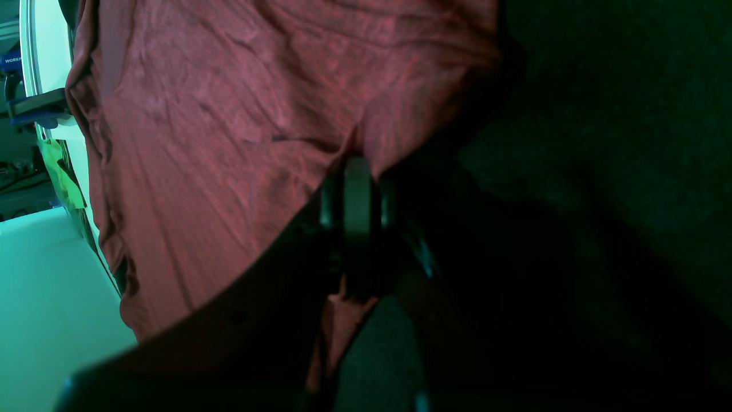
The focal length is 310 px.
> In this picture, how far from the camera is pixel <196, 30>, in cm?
17.9 centimeters
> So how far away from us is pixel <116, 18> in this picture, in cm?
25.5 centimeters
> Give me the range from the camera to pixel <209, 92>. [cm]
18.4 centimeters
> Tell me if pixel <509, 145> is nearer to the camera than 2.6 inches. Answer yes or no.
No
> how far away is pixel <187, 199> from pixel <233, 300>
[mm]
230 millimeters
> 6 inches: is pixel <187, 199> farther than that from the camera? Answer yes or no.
Yes
